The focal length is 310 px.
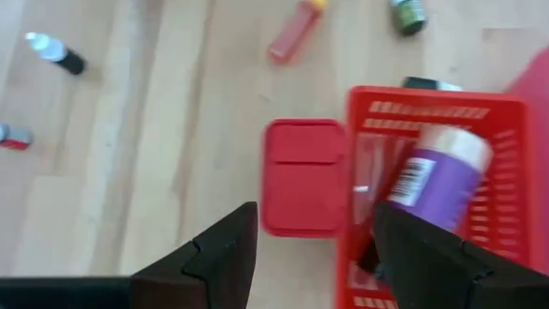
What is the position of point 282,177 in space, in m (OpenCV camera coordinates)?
(0.004, 0.013, 0.169)

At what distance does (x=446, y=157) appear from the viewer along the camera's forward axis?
7.63 inches

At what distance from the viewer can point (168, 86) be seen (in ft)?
0.92

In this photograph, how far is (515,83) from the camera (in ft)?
0.75

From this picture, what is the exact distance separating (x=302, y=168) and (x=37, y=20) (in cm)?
31.4

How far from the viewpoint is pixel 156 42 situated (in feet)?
0.95

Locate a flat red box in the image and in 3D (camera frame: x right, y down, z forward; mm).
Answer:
[302, 187], at (15, 18, 167)

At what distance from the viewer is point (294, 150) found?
0.561 ft

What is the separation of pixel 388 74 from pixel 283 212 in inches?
6.40

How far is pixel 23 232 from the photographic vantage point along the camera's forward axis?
0.27 m

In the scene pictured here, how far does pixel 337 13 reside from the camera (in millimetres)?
274

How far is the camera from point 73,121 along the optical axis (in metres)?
0.28

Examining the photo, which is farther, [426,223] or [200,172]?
[200,172]

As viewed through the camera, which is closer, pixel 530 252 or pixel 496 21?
pixel 530 252

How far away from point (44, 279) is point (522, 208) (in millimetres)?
233

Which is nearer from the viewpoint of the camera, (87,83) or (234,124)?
(234,124)

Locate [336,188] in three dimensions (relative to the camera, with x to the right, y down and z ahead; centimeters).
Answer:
(3.3, 1.8, 16.5)

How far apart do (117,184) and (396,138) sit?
23.5cm
